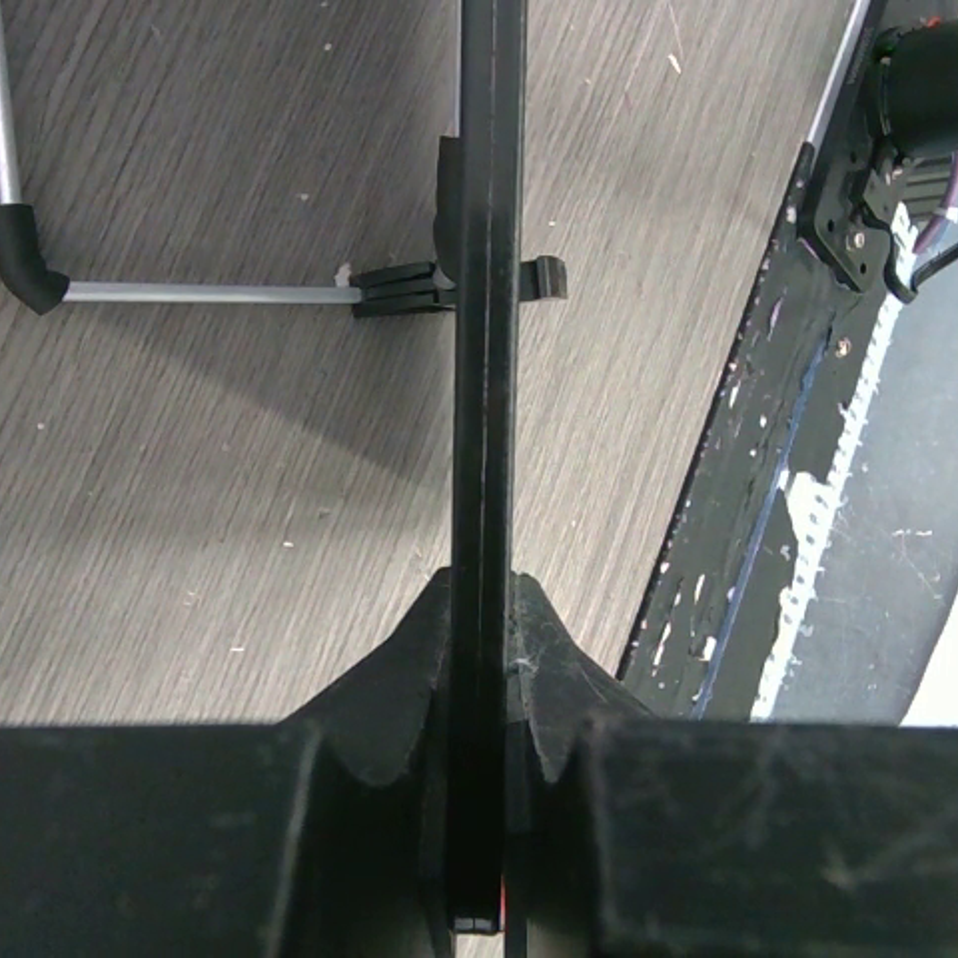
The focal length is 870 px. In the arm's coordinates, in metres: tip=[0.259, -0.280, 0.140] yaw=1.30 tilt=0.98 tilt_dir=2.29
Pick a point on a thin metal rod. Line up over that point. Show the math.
Thin metal rod: at (8, 178)
Spot straight below the gripper: (204, 511)
Gap right in the image ~ -0.047 m
Gap up in the image ~ 0.084 m
Image right, in the arm's axes = (cos(yaw), sin(yaw)) = (cos(1.30), sin(1.30)) = (0.267, 0.964)
Image up, in the arm's axes = (-sin(yaw), cos(yaw)) = (-0.964, 0.267)
Move = gap right * image right + gap up * image up = -0.047 * (0.267, 0.964) + 0.084 * (-0.964, 0.267) = (-0.094, -0.023) m
Target = tip + move = (0.259, -0.280) + (-0.094, -0.023) = (0.165, -0.303) m
Length of the move = sqrt((-0.094)**2 + (-0.023)**2) = 0.097 m
Lined up before the move (within 0.02 m)? 0.097 >= 0.02, so no
